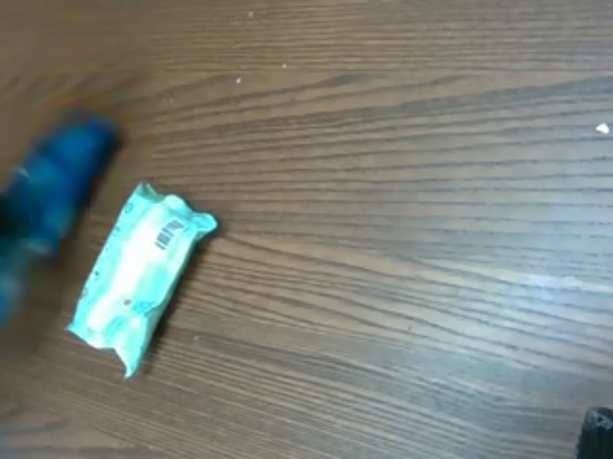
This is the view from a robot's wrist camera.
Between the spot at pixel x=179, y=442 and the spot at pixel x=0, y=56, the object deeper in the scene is the spot at pixel x=0, y=56.
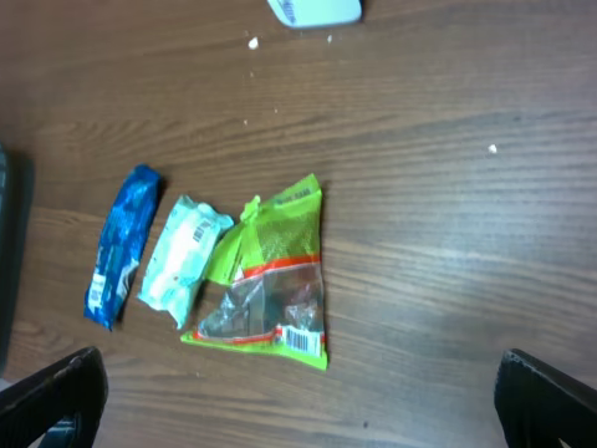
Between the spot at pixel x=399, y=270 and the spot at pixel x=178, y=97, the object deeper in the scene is the spot at pixel x=178, y=97.
